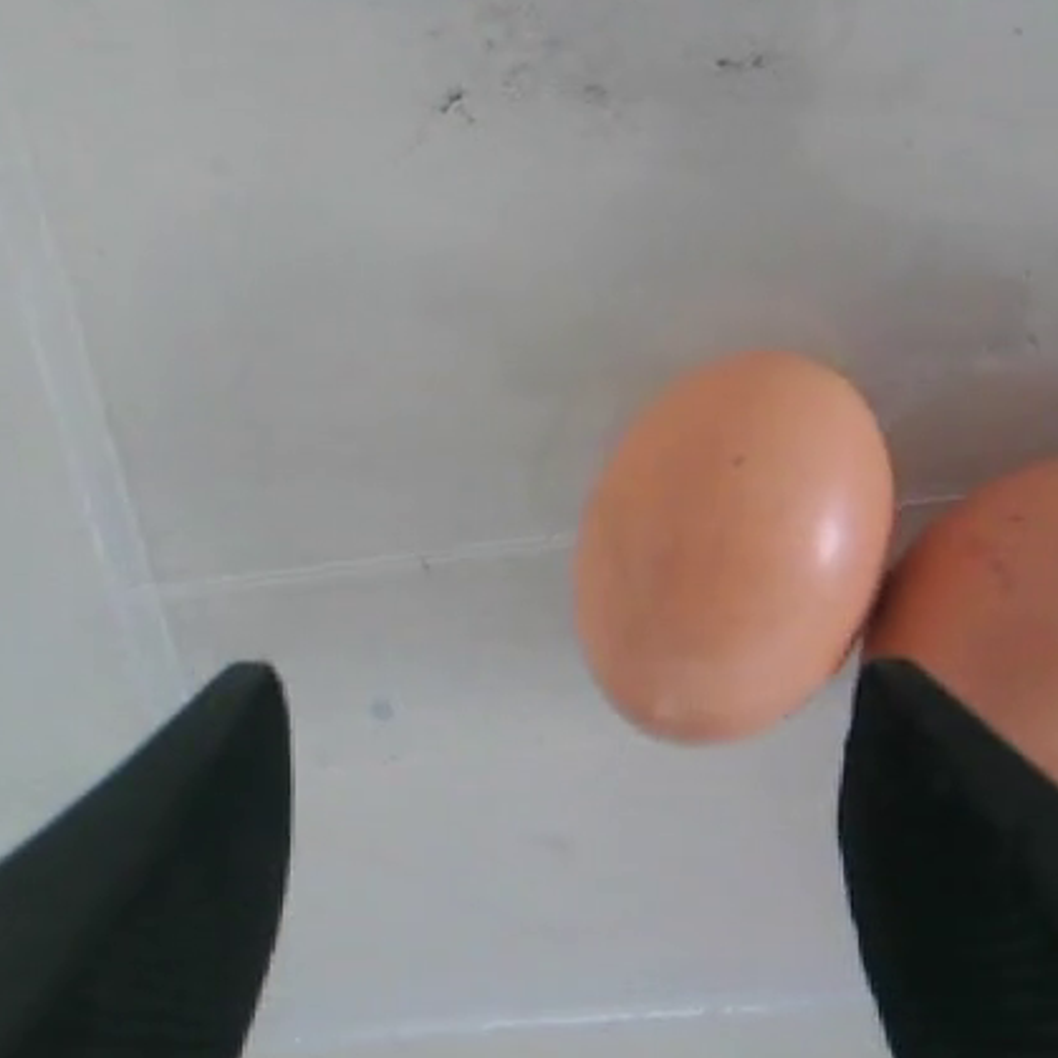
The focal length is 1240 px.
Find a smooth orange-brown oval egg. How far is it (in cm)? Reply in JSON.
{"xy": [738, 521], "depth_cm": 16.1}
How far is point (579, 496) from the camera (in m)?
0.209
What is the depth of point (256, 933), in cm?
10.9
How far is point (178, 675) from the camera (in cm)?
23.2
